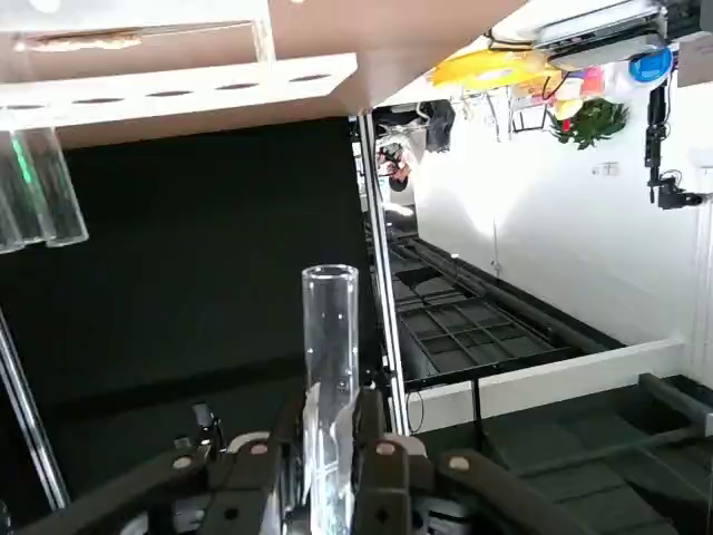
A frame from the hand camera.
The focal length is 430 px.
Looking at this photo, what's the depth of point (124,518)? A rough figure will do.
~0.09 m

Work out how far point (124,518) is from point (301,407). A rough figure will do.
~0.06 m

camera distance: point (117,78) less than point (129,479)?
No

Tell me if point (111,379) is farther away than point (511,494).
Yes

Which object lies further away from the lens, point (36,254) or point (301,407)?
Point (36,254)

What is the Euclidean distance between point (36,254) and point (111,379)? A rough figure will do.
~0.44 m

